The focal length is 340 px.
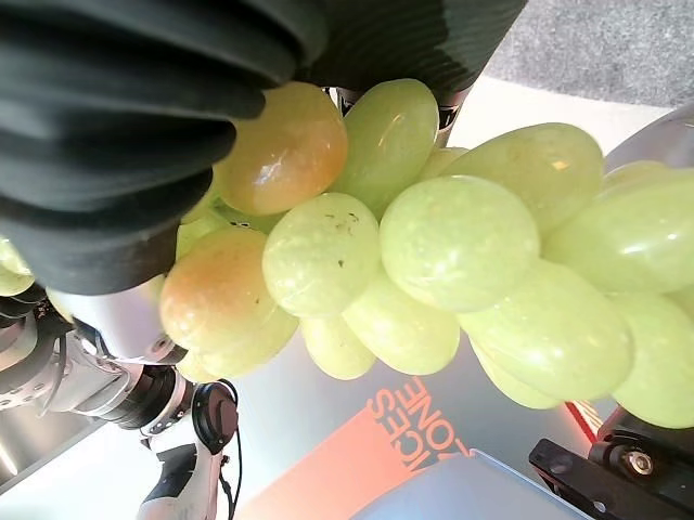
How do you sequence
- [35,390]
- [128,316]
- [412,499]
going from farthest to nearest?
[35,390] > [412,499] > [128,316]

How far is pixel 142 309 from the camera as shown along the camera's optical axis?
9.1cm

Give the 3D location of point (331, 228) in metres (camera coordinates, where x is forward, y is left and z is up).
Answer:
(0.068, 0.000, 0.010)

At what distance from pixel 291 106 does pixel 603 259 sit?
0.071 metres

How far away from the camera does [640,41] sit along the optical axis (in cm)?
66.1

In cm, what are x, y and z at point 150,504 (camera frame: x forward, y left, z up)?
(32.9, 17.2, -21.8)

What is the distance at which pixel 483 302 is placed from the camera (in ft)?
0.210

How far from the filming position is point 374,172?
0.081m

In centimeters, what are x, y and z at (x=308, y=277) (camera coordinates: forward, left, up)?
(6.7, 0.4, 0.0)

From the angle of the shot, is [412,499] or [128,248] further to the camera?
[412,499]

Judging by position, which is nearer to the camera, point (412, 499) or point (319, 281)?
point (319, 281)

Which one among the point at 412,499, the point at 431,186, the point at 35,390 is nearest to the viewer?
the point at 431,186

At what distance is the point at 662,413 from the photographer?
70 millimetres

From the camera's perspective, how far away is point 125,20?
0.142ft

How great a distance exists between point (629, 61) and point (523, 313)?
0.965m

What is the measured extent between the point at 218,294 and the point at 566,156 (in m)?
0.075

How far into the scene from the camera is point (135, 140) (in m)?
0.050

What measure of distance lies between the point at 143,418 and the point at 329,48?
0.364 meters

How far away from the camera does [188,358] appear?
116mm

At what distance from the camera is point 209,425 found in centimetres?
36.9

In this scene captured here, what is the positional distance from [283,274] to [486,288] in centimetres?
3.8

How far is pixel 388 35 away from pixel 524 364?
0.071 metres

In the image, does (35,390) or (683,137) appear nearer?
(683,137)
